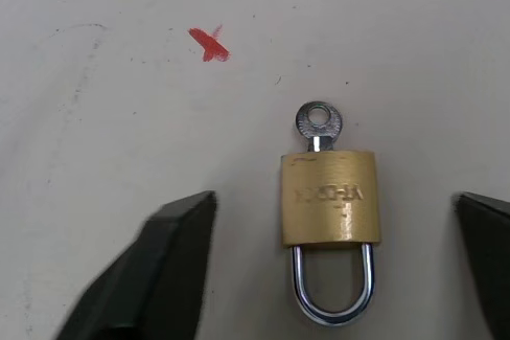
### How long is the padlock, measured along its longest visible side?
5.7 cm

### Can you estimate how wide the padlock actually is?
2.3 cm

